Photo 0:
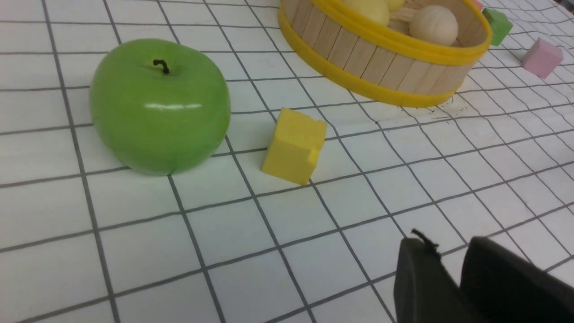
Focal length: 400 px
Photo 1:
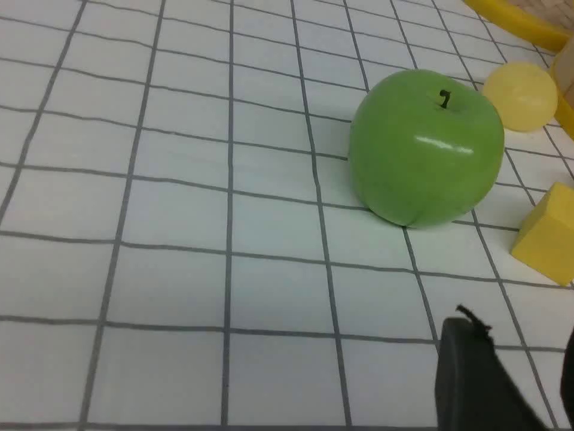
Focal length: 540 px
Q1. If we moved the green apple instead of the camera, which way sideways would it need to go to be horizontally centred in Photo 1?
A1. left

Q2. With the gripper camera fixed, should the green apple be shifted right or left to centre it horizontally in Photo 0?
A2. right

